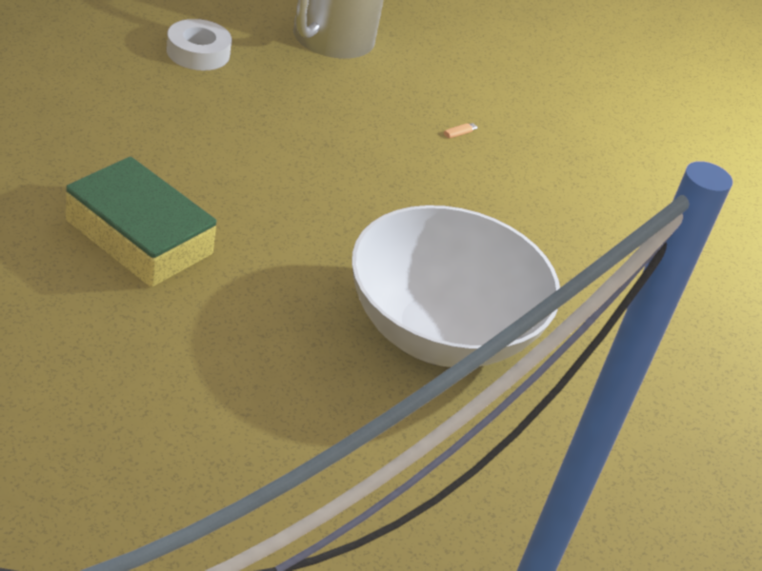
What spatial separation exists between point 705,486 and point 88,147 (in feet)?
1.906

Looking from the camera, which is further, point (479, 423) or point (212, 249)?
point (212, 249)

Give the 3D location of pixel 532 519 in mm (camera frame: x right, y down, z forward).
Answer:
(105, 161, 864)

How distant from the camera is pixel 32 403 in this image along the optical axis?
861 mm

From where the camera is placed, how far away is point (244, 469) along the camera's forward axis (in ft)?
2.794

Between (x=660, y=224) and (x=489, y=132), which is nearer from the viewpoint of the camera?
(x=660, y=224)

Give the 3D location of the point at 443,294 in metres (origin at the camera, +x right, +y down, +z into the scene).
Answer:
(0.050, 0.007, 1.015)

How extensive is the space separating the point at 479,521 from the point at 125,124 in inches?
19.62

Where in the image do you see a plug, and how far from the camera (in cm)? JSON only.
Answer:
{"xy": [459, 130], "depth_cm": 119.2}

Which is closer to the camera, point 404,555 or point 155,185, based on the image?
point 404,555

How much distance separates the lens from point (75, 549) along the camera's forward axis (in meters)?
0.781

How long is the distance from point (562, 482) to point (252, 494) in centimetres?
18.8

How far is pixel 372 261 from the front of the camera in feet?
3.238

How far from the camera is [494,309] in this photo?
100.6 centimetres

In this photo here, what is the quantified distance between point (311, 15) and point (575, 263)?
1.234 feet

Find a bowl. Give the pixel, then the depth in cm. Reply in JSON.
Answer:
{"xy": [449, 282], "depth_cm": 102.1}

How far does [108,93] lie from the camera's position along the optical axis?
3.760ft

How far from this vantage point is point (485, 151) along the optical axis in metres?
1.184

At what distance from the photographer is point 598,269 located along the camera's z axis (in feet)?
1.555
